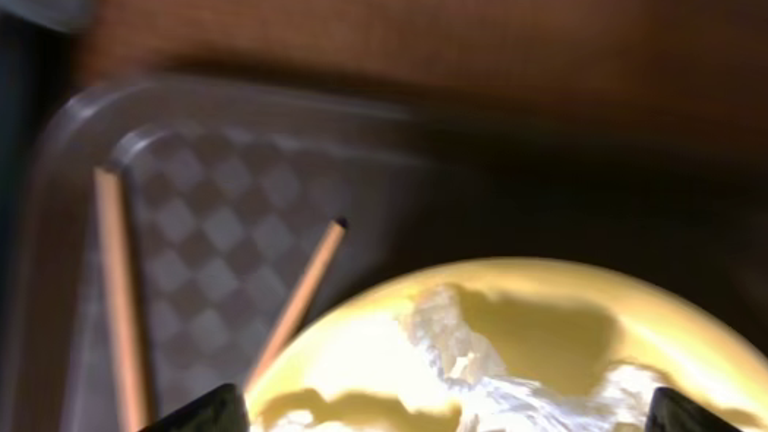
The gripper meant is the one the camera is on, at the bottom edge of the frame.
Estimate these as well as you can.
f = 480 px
Straight-line range from the fingertips to the yellow plate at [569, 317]: 6.6cm.
